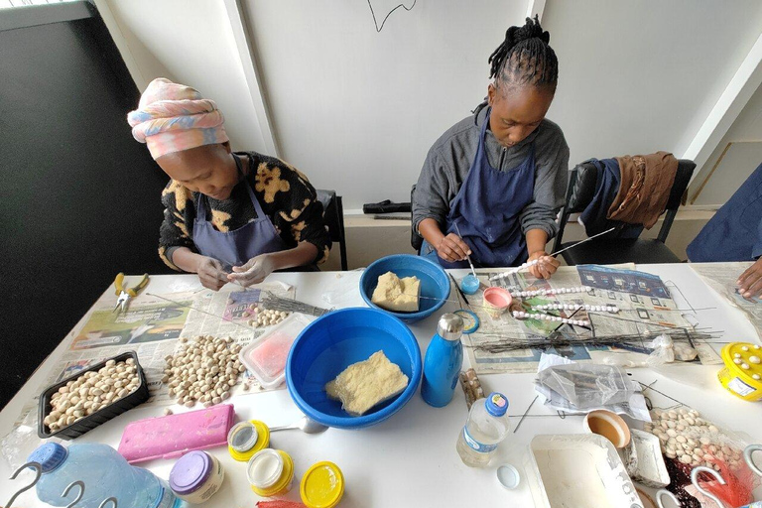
the black plastic tray at [98, 414] length ... 0.225 m.
width across the pink and white head wrap ... 0.210 m.
the blue plastic bowl at [341, 353] measured width ... 0.283 m.
